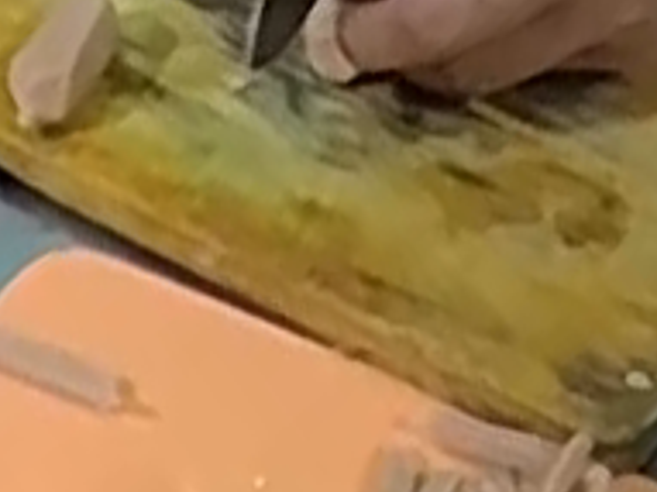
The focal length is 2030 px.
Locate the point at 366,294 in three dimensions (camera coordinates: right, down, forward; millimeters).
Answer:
(9, 12, 488)

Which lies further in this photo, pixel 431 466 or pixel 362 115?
pixel 362 115

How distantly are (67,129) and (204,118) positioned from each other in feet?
0.12

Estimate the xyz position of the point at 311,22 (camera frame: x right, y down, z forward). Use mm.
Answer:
(-5, -62, 558)

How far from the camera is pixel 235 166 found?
1.709 feet

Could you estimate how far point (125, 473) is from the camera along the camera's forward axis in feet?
1.53

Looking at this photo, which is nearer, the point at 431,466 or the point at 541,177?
the point at 431,466

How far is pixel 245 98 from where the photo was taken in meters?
0.54

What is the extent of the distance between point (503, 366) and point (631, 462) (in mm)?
37

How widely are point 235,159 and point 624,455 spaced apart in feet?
0.43

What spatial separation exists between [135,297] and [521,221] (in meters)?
0.10

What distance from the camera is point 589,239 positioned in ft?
1.65

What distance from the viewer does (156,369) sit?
48.7 cm

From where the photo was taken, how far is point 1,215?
0.54 meters

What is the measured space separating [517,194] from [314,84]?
6.8 cm

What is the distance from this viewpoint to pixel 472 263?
0.49m

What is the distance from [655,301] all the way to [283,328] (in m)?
0.09

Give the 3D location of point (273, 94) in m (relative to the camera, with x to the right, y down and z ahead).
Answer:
(-0.015, -0.041, 0.543)

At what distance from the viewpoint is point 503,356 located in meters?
0.47

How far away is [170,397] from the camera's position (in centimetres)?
48.1
